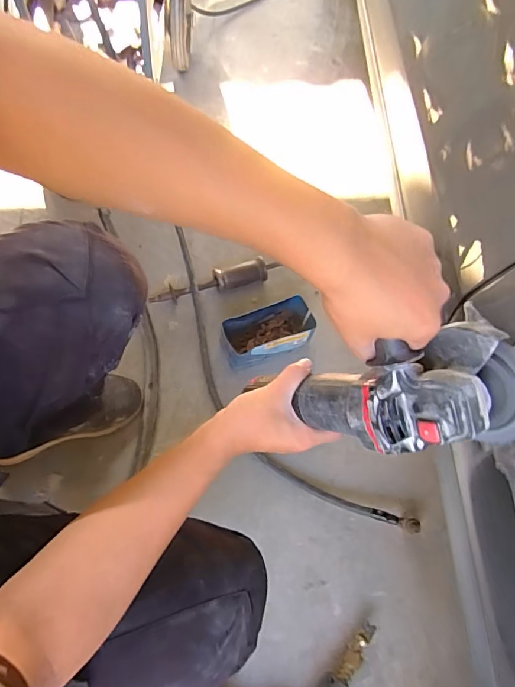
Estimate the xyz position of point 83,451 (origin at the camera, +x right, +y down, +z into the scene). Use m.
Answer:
(-0.306, 0.189, 0.747)

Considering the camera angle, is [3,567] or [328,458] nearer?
[3,567]

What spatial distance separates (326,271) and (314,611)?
0.617 m

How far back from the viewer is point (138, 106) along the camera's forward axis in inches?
9.34

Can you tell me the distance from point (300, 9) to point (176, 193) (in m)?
1.349

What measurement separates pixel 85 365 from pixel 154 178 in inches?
8.42

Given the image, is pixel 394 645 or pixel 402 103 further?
pixel 402 103

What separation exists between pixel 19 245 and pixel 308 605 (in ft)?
2.161

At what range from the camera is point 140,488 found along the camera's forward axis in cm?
39.7

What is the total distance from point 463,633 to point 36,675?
2.125ft

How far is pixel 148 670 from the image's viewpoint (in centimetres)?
38.8

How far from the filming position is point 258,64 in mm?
1192

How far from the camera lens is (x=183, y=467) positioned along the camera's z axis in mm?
412

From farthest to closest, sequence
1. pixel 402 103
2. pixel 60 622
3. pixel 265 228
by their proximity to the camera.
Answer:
pixel 402 103 > pixel 60 622 > pixel 265 228

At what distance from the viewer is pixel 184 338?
0.849 metres

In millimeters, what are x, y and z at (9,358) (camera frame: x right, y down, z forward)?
(-203, 12, 347)

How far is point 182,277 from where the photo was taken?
894 mm

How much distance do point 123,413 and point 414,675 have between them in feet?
1.981

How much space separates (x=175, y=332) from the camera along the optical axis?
85.4cm

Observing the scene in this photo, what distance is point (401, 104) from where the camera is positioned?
1.223m

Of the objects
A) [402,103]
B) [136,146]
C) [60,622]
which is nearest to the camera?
[136,146]

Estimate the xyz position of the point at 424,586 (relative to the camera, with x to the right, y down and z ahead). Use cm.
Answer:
(26.4, 38.7, 71.4)

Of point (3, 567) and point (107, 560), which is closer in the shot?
point (107, 560)
